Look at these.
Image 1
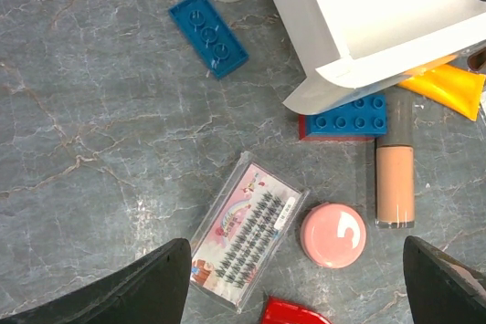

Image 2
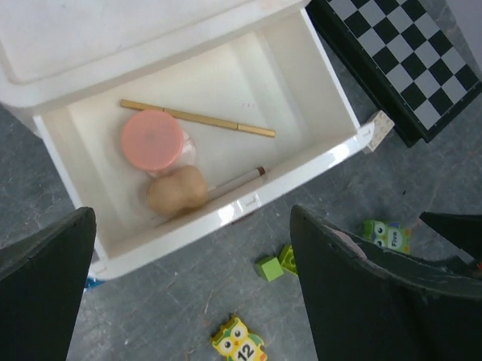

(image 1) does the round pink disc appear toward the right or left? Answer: Right.
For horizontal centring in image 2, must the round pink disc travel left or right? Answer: Right.
